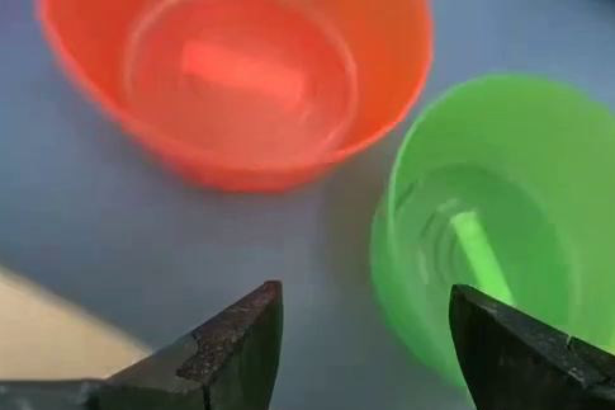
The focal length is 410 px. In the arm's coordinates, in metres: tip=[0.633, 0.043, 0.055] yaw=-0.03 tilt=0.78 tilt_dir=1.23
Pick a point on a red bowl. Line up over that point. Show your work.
Red bowl: pixel (241, 83)
Where the gripper would land: (330, 320)
Gap right in the picture ≈ -0.038 m
Gap up in the picture ≈ 0.089 m
Picture right, in the arm's axes = (cos(yaw), sin(yaw)) = (cos(-0.03), sin(-0.03)) = (1.000, -0.030)
Picture up, in the arm's axes = (-sin(yaw), cos(yaw)) = (0.030, 1.000)
Move = gap right × picture right + gap up × picture up = -0.038 × (1.000, -0.030) + 0.089 × (0.030, 1.000) = (-0.035, 0.090) m
Target = tip + move = (0.633, 0.043) + (-0.035, 0.090) = (0.598, 0.133) m
Distance to move = √((-0.035)² + 0.090²) = 0.097 m
Lined up to begin with (within 0.02 m)? 0.097 ≥ 0.02, so no
